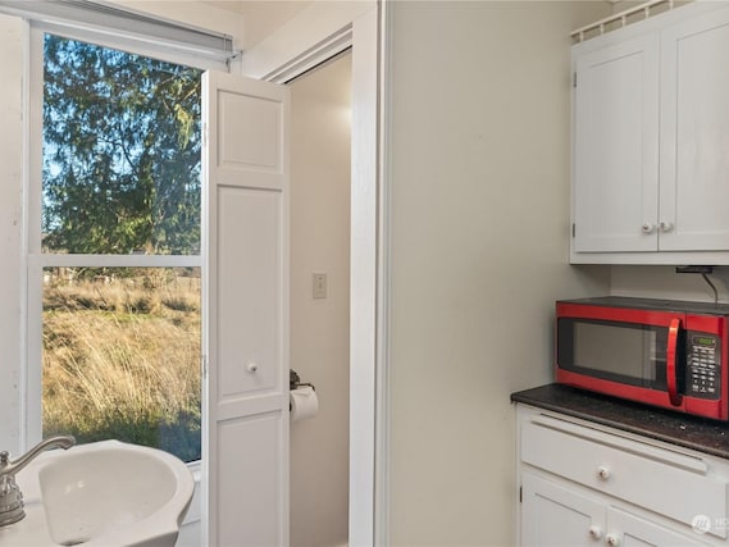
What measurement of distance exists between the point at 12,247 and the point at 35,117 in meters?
0.46

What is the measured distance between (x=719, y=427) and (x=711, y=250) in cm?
52

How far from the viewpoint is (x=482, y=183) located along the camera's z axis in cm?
163

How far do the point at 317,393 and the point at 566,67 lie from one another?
1.70m

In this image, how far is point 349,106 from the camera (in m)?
2.47

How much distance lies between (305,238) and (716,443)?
1.66 meters

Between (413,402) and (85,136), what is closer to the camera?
(413,402)

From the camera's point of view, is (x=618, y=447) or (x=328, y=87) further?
(x=328, y=87)

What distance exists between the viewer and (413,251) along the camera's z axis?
1.47 m

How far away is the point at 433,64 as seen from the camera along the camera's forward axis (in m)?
1.51

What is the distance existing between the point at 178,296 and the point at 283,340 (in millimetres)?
495

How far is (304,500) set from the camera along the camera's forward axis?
234 cm

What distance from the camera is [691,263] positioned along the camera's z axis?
158cm

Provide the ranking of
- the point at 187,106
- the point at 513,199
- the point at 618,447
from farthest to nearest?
the point at 187,106, the point at 513,199, the point at 618,447

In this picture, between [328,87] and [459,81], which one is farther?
[328,87]

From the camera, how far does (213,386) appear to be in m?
1.79

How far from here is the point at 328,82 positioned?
94.2 inches

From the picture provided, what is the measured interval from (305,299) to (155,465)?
1.01m

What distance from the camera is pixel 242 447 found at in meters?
1.88

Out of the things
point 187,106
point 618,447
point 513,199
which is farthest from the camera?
point 187,106

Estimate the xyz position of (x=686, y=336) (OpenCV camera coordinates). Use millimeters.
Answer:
(908, 177, 1426)

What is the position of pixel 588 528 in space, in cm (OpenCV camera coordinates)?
(66, 75, 149)

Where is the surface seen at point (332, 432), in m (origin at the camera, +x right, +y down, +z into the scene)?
(-0.15, 0.75, 2.43)
